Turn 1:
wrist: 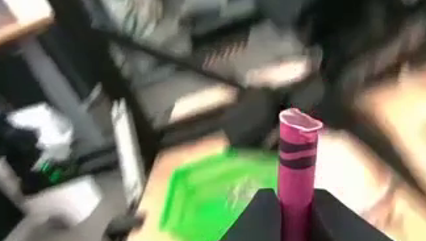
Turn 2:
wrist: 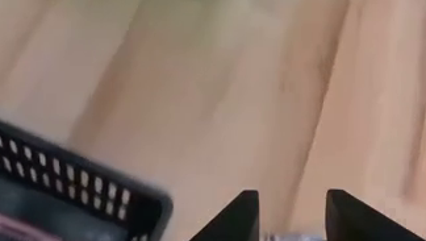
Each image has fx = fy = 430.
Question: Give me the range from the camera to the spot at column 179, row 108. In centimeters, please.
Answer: 26.9 cm

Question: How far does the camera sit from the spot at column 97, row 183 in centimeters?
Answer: 20.4 cm

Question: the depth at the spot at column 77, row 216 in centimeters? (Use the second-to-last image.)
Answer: 213.9 cm

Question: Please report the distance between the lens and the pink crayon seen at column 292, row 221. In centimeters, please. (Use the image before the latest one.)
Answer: 9.4 cm

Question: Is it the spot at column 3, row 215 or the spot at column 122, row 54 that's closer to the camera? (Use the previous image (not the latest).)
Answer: the spot at column 122, row 54

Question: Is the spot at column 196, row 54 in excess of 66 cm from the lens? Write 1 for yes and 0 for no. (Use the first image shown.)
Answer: 1

